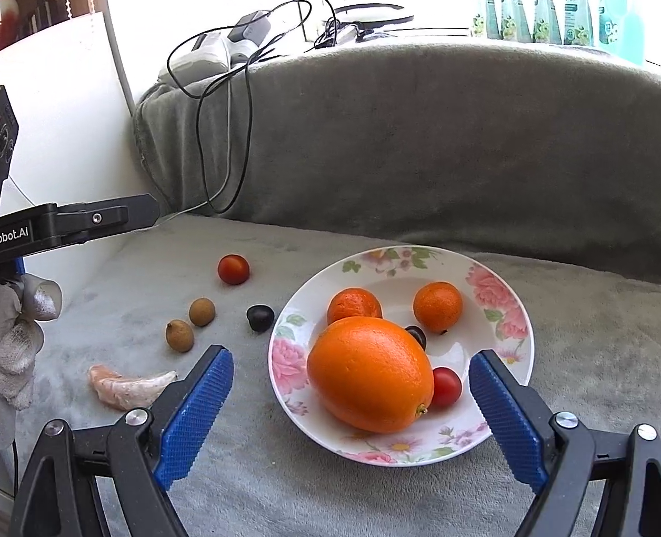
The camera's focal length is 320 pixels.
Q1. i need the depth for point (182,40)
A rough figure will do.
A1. 44 cm

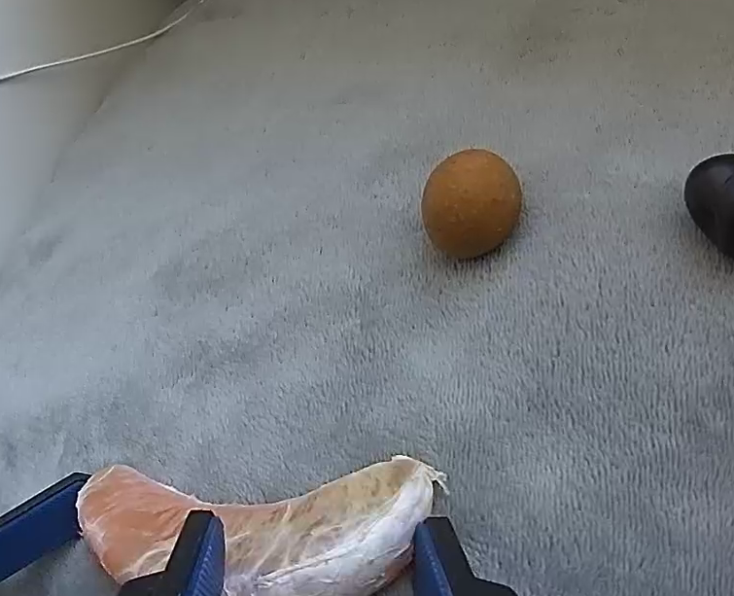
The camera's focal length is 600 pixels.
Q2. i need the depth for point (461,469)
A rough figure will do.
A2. 13 cm

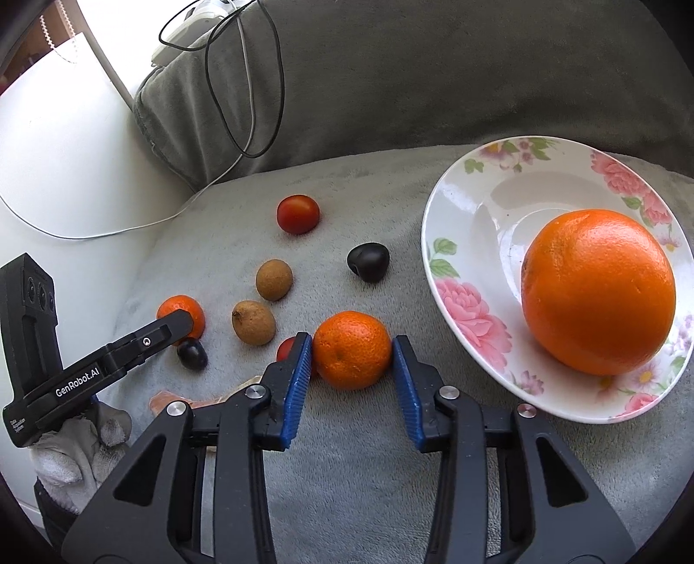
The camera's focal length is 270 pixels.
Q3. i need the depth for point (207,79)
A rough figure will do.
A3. 19 cm

